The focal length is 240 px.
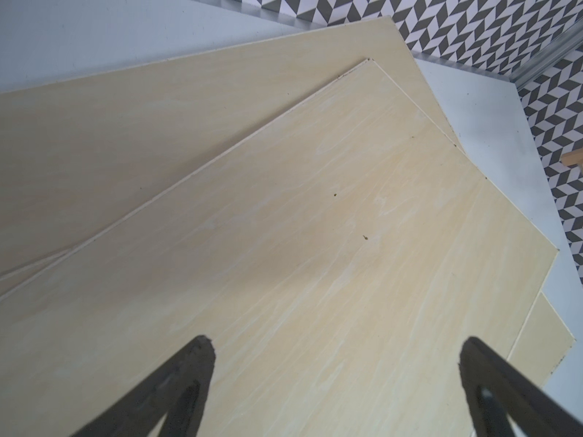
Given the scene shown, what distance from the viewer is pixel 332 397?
197mm

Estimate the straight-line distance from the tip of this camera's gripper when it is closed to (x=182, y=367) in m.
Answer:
0.05

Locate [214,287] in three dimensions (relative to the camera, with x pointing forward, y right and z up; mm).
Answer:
(212, -64, -55)

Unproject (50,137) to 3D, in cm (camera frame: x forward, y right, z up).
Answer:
(22.5, -19.7, 6.2)

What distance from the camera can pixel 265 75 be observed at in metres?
0.29

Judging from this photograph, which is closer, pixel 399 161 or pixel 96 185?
pixel 96 185

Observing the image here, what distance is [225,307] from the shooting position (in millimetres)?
208

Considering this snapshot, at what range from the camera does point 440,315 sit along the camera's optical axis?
0.770 ft

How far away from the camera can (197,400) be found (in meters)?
0.09

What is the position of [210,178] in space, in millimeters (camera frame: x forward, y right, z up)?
(240, -74, 35)

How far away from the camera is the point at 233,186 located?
241mm

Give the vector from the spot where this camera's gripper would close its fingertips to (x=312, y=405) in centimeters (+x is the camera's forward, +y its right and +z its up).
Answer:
(9.9, 0.7, -8.8)

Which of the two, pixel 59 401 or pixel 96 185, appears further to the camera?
pixel 96 185

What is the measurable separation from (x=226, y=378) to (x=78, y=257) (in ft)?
0.46

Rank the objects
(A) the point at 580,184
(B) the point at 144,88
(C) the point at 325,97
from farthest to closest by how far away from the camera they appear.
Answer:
1. (A) the point at 580,184
2. (C) the point at 325,97
3. (B) the point at 144,88

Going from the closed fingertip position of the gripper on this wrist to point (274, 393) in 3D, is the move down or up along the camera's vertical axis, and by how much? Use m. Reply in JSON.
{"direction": "down", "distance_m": 0.076}

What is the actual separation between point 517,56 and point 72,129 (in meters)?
0.83

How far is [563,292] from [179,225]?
720 mm

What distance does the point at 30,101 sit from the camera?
22.9cm

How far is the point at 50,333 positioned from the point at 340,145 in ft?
0.93

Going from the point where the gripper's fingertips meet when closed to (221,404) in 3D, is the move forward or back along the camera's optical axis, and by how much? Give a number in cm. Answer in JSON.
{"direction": "forward", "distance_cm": 9.0}

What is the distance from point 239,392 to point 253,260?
0.10 metres

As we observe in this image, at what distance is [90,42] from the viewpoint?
275 millimetres

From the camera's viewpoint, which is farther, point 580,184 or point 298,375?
point 580,184

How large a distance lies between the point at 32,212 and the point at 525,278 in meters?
0.48

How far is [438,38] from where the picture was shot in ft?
1.50

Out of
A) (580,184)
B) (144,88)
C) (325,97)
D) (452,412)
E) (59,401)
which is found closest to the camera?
(59,401)
